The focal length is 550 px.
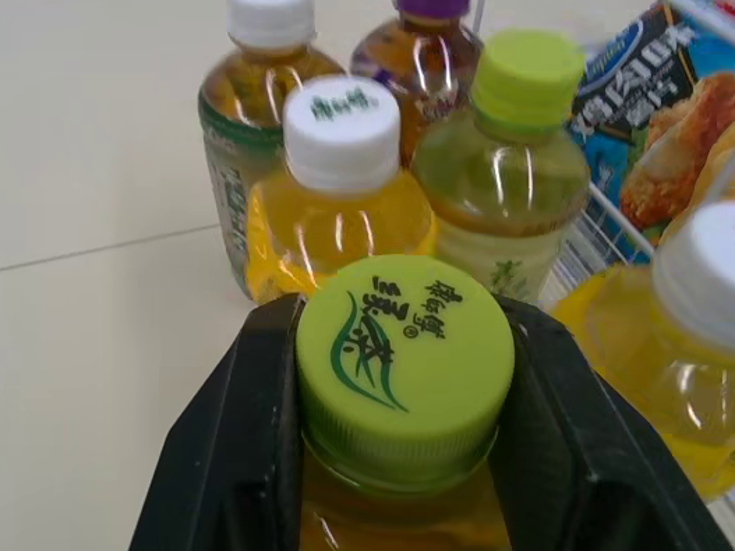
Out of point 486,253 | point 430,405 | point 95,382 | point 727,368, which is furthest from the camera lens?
point 95,382

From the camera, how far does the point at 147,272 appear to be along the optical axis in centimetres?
29.4

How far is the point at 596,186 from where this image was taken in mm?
295

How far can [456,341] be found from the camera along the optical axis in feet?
0.26

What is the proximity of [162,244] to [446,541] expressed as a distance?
0.874 feet

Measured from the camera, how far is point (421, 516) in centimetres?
8.0

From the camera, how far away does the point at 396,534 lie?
0.08 meters

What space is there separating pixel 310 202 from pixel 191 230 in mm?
190

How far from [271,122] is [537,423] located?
6.22 inches

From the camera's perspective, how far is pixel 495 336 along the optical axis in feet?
0.26

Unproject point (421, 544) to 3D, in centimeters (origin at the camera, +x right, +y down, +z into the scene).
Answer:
(0.8, 3.9, 8.1)

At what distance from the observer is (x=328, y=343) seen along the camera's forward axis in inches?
3.05

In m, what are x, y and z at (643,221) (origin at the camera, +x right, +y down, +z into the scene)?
(0.134, -0.027, 0.271)

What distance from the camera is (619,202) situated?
282mm

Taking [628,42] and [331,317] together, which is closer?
[331,317]

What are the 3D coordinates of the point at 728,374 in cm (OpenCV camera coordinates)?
(7.7, 2.1, 12.1)

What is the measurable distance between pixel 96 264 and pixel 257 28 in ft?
0.58

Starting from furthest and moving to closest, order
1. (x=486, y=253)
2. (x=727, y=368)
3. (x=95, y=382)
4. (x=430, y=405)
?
(x=95, y=382) > (x=486, y=253) > (x=727, y=368) > (x=430, y=405)

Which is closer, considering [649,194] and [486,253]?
[486,253]

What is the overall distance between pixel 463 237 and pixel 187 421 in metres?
0.13

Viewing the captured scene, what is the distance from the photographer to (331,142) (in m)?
0.13

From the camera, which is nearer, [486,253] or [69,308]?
[486,253]

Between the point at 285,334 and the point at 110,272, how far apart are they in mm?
251
